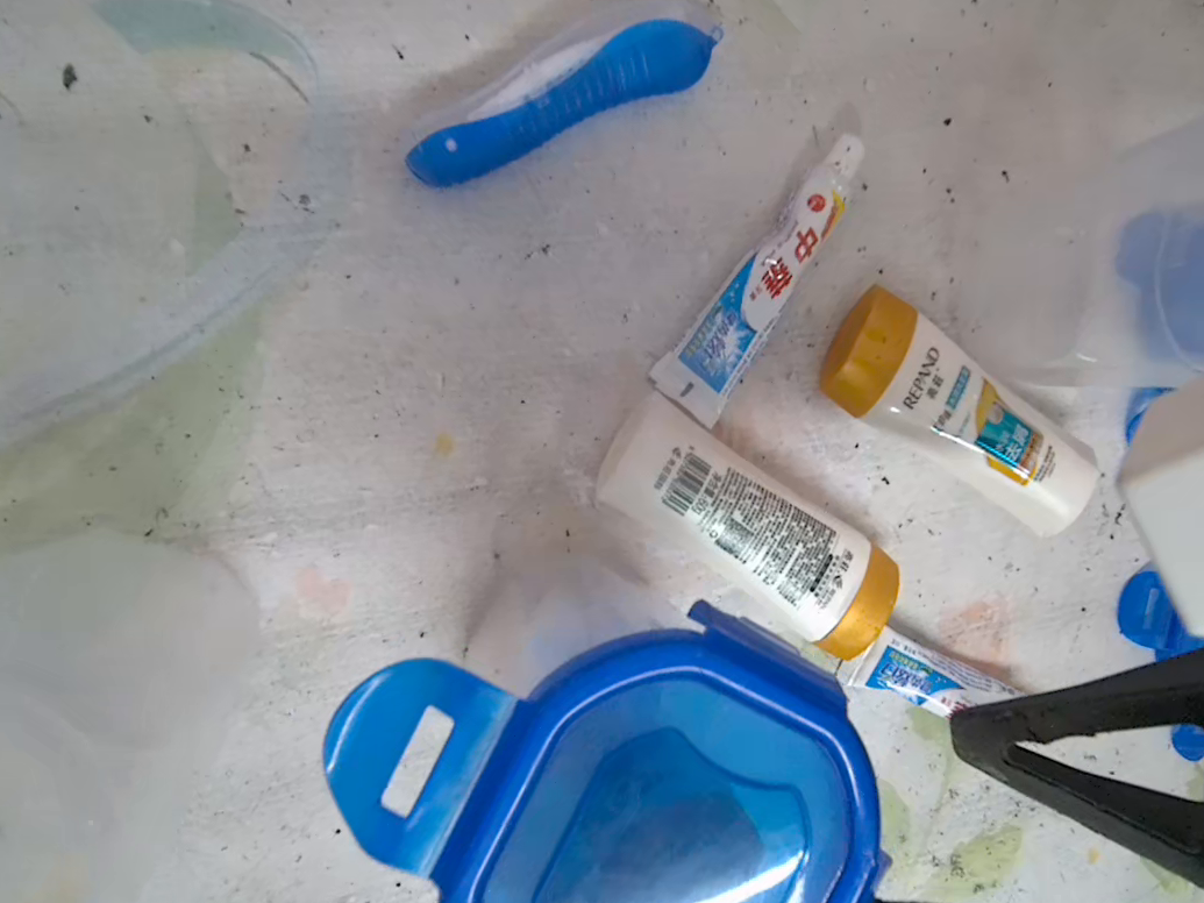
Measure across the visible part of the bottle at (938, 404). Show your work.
Actual size ≈ 12.1 cm
Opposite edges: (840, 327), (1078, 515)
Size in the image = √((1078 - 840)² + (515 - 327)²) = 303 px
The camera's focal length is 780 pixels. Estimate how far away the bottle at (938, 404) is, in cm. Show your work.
Depth = focal length × actual size / size in the image = 780 × 12.1 / 303 = 31.1 cm
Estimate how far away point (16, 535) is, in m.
0.23
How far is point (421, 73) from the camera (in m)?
0.24
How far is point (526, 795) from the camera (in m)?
0.13
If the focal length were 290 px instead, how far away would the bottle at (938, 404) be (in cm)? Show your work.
Depth = focal length × actual size / size in the image = 290 × 12.1 / 303 = 11.6 cm
